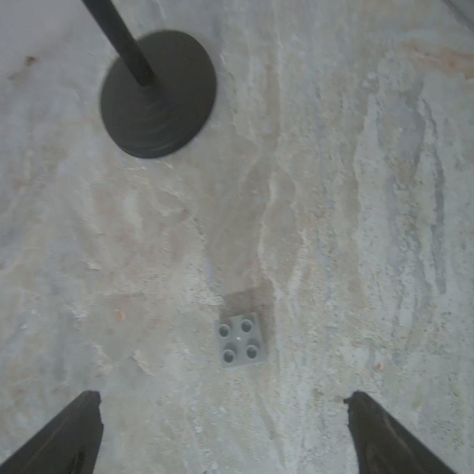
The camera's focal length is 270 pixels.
How far does the hand need to go straight ahead to be even with the loose grey lego brick, in centimetres? Answer in JSON. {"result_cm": 7.9}
I need the offset from my fingertips to the black round-footed stand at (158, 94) along my own left/right, up/down and forward/back axes. I need it in centimetres. Answer in JSON. Use signs: + is left and down and forward. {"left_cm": 6.2, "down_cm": -9.9, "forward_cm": 22.1}
For this frame, decide whether the end effector is aligned with the loose grey lego brick to within 2 centimeters. Answer in JSON. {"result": false}
